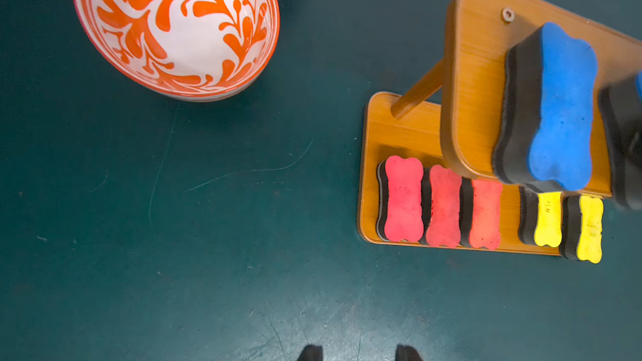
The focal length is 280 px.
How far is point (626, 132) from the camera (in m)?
0.14
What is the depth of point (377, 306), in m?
0.26
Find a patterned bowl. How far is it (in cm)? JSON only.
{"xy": [181, 22], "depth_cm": 21.2}
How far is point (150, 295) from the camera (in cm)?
21.0
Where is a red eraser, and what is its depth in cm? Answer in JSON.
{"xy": [399, 226], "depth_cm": 24.3}
